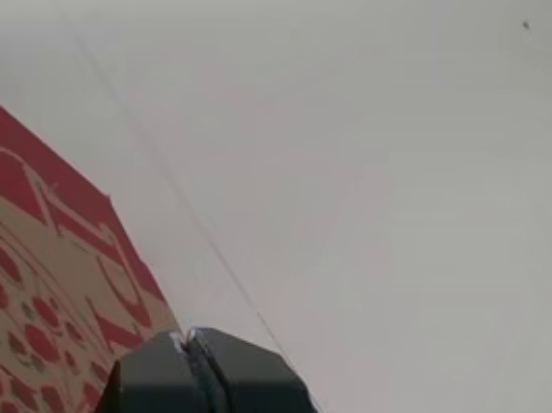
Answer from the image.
Q1. distance camera the point at x=71, y=38
A1. About 41.3 cm

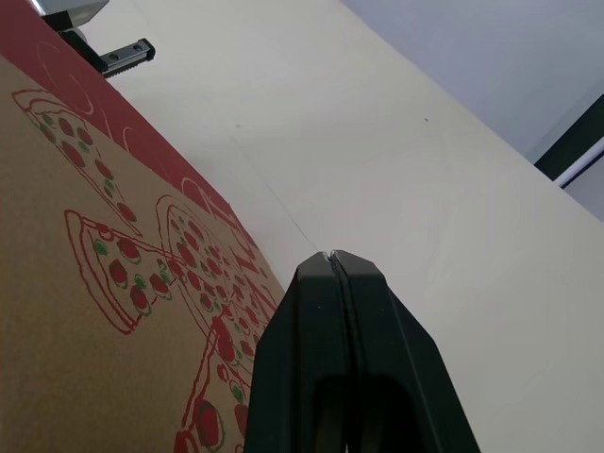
Q2. distance camera the point at x=103, y=432
A2. About 7.4 cm

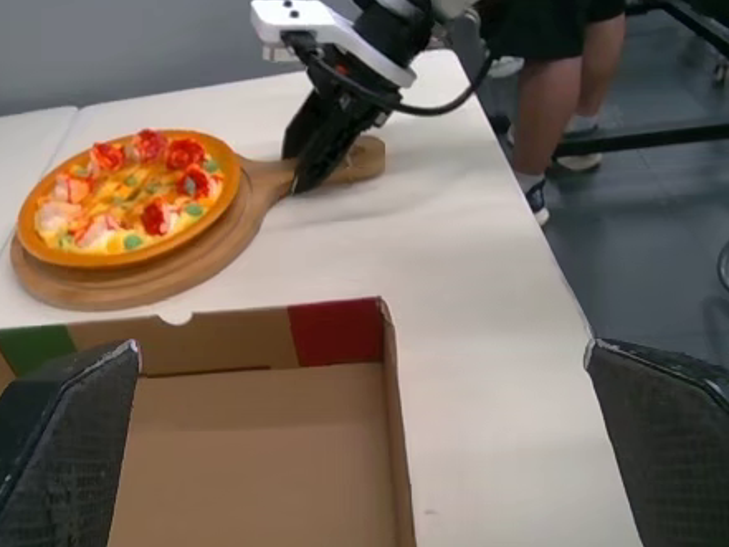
Q3. distance camera the point at x=556, y=283
A3. About 40.9 cm

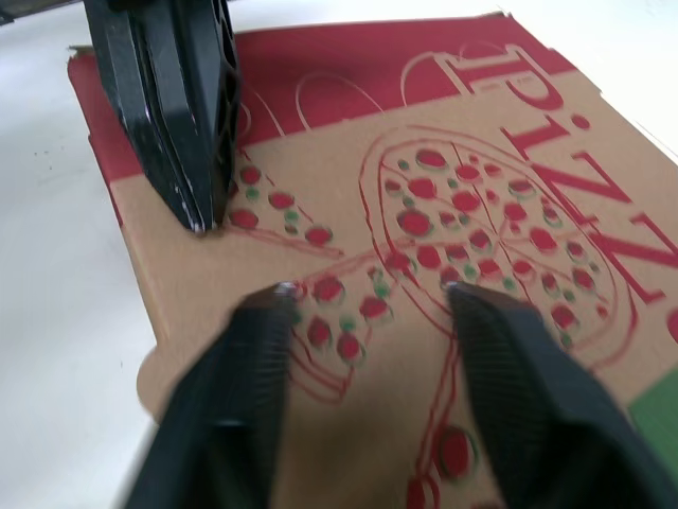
Q4. distance camera the point at x=428, y=427
A4. About 9.5 cm

